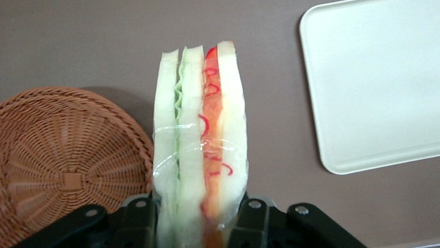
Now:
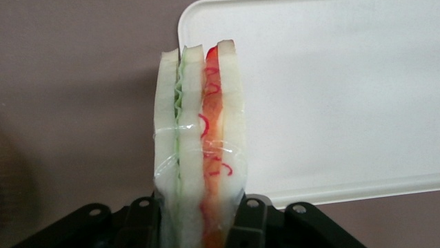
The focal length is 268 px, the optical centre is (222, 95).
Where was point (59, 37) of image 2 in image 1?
[211, 43]
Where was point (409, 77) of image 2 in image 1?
out of view
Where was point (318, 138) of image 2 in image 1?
[413, 104]
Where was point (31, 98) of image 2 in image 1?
hidden
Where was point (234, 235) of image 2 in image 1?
on the gripper
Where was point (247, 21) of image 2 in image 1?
[348, 18]
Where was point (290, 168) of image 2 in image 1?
[393, 132]
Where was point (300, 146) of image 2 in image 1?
[399, 112]
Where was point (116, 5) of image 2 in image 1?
[251, 15]
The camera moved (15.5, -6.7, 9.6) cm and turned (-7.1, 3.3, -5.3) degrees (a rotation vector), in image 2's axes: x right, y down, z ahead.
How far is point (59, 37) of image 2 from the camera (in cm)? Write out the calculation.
In image 1: (211, 43)
Lens distortion: small
With the camera's turn undone = (211, 43) rotated by (7.1, -3.3, 5.3) degrees = (201, 6)
Disparity in x = 201 - 59 = 142 px
Pixels from centre = 201 - 222 = -21 px
Depth = (focal length * move right - pixels from centre * move ahead) / disparity = (268 * 15.5 - (-21) * 9.6) / 142 = (4154 - (-201.6)) / 142 = 4355.6 / 142 = 30.7 cm
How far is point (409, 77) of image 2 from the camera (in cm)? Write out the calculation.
In image 1: out of view, so can't triangulate
Depth ~ 33.8 cm
